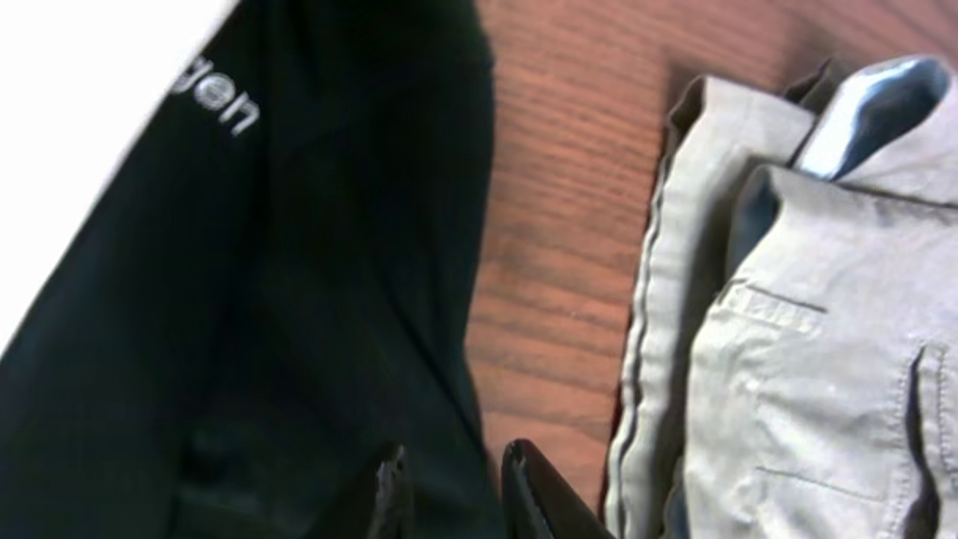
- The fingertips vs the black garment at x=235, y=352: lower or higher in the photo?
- The fingertips are lower in the photo.
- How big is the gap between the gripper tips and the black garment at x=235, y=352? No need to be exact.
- About 7 cm straight-line.
